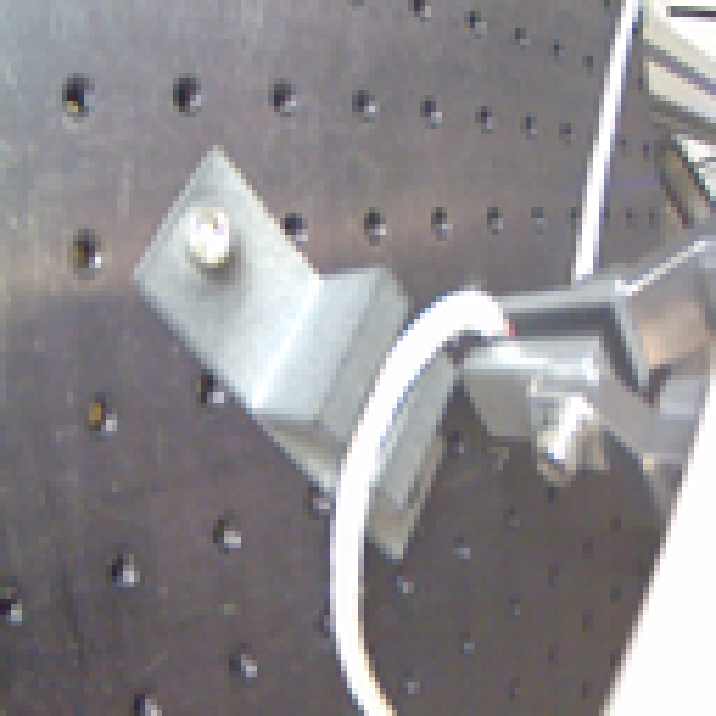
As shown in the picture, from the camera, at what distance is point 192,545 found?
11.9cm

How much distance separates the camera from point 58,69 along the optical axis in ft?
0.329

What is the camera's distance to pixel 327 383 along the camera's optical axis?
0.357 ft

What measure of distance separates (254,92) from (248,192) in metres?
0.019

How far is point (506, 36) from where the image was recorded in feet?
0.599

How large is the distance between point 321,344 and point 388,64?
0.068 meters

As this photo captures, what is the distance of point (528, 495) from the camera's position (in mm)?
189

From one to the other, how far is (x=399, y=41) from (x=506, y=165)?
4.9cm

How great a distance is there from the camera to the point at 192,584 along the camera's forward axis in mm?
119

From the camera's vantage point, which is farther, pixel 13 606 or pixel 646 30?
pixel 646 30

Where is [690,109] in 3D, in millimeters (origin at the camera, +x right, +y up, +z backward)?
(203, 118, -313)

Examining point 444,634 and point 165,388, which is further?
point 444,634

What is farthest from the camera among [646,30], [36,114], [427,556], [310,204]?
[646,30]

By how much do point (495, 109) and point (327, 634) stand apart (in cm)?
12.8

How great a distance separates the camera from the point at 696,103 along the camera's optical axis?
0.317 meters

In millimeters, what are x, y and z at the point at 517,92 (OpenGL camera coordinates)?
(52, 68, -185)

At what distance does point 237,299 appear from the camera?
123 millimetres
